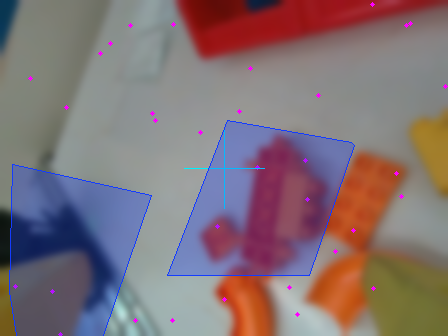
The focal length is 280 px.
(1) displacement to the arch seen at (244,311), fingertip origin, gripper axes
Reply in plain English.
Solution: 16 mm to the right, 134 mm down and 79 mm forward in the gripper frame.
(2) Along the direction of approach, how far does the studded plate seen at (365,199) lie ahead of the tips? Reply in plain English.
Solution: 90 mm or so.
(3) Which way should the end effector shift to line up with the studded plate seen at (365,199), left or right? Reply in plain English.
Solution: Right, that's it.
